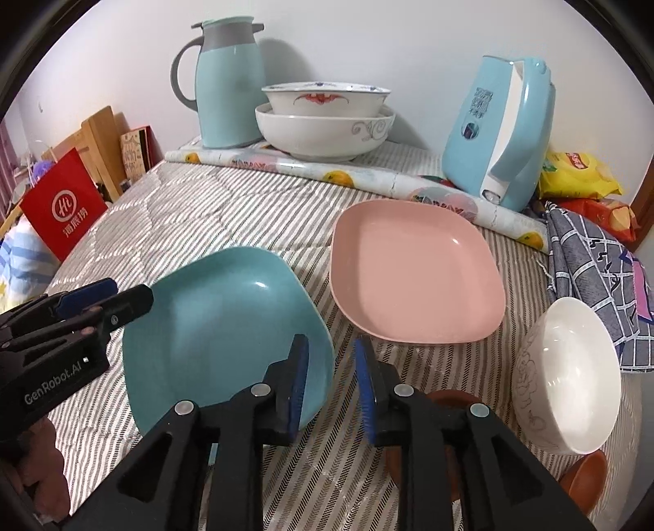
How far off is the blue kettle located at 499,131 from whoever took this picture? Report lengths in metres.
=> about 0.201 metres
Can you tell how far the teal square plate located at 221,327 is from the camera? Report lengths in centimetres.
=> about 16.8 centimetres
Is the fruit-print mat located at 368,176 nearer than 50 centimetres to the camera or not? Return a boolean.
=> true
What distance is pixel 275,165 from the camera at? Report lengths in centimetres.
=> about 29.1 centimetres
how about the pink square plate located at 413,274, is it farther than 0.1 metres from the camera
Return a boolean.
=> true
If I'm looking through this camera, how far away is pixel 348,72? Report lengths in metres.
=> about 0.318 metres
